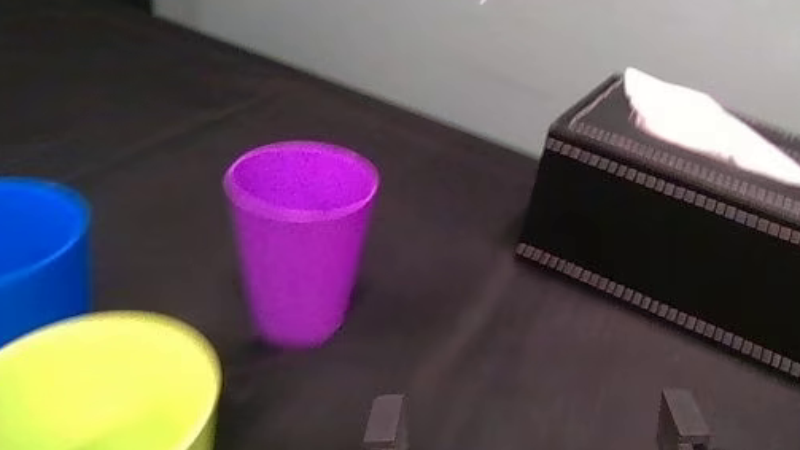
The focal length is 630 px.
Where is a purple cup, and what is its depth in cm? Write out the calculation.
Pixel: (301, 196)
Edges: (300, 142), (300, 345)
Size in pixels = 345 - 142 = 203 px
Real size ≈ 9.8 cm
Distance from the camera = focal length × real size / size in pixels = 630 × 9.8 / 203 = 30.4 cm
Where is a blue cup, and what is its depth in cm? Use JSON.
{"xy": [32, 223], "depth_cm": 24.1}
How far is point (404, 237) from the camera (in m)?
0.40
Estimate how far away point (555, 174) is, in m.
0.35
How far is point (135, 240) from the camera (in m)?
0.34
